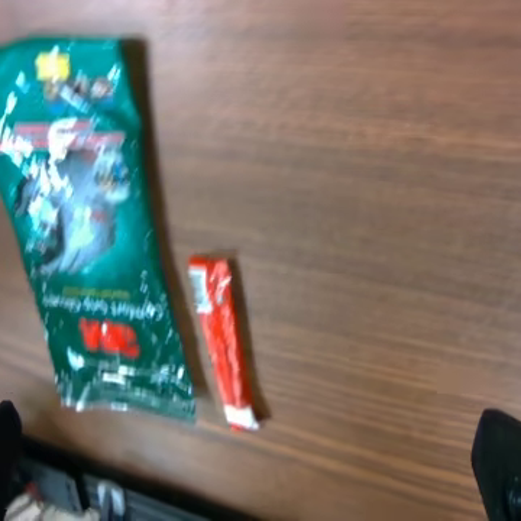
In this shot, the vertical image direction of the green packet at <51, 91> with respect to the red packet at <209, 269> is up.
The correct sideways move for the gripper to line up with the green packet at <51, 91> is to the left.
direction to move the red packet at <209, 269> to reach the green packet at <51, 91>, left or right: left
